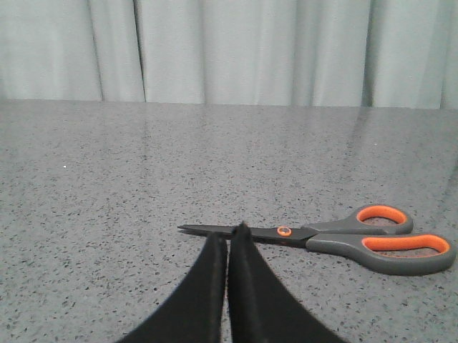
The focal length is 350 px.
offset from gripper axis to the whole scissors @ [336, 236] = 8 cm to the right; 8 cm down.
